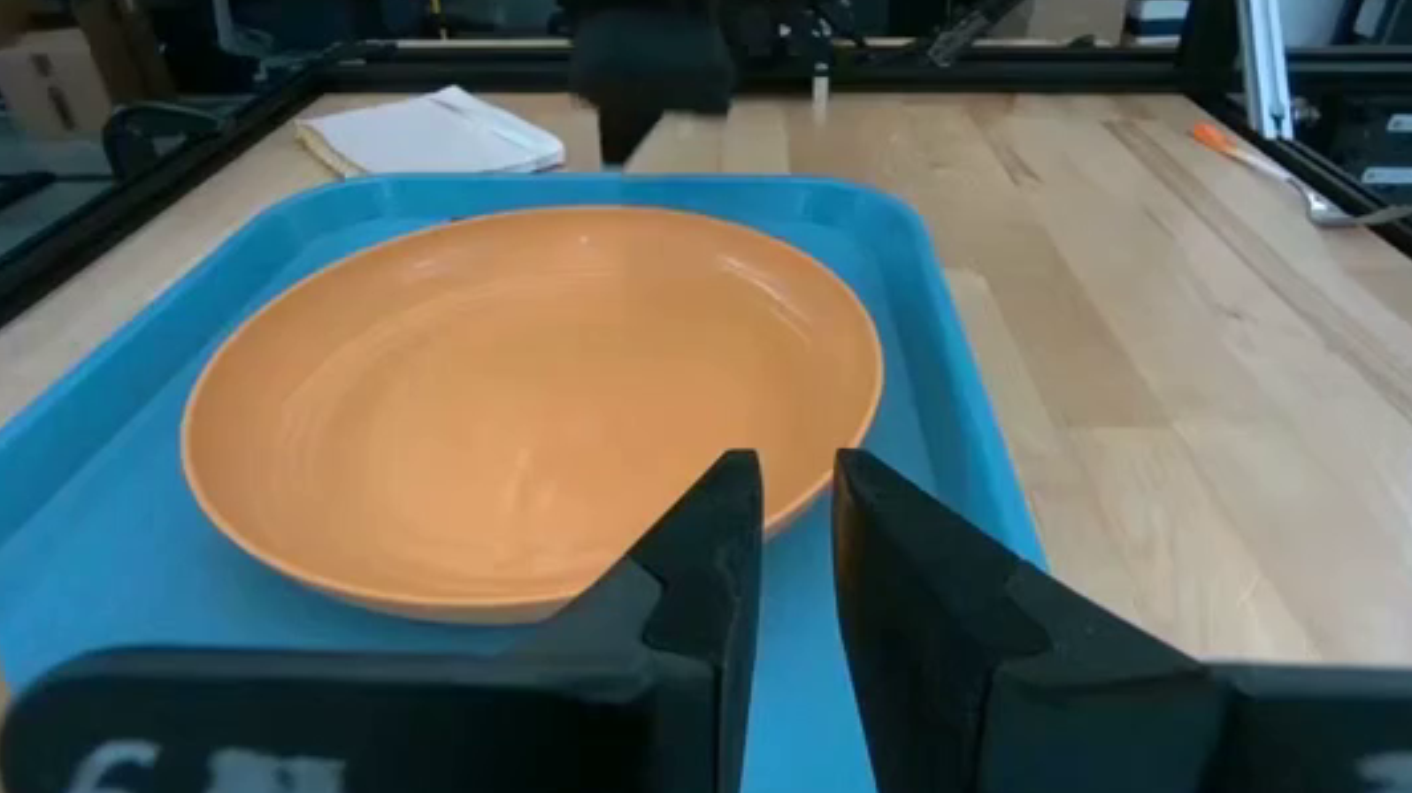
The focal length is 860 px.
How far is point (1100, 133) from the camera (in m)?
0.631
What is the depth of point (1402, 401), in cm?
35.5
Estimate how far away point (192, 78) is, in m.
2.773
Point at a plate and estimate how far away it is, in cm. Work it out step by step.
Location: (460, 412)
Opposite edges: (214, 520), (850, 289)
Apparent size = √((850 - 214)² + (520 - 289)²) = 677 px
Actual size ≈ 24.6 cm
Depth = focal length · actual size / apparent size = 860 · 24.6 / 677 = 31.2 cm
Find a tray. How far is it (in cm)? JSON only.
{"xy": [102, 568], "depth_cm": 28.0}
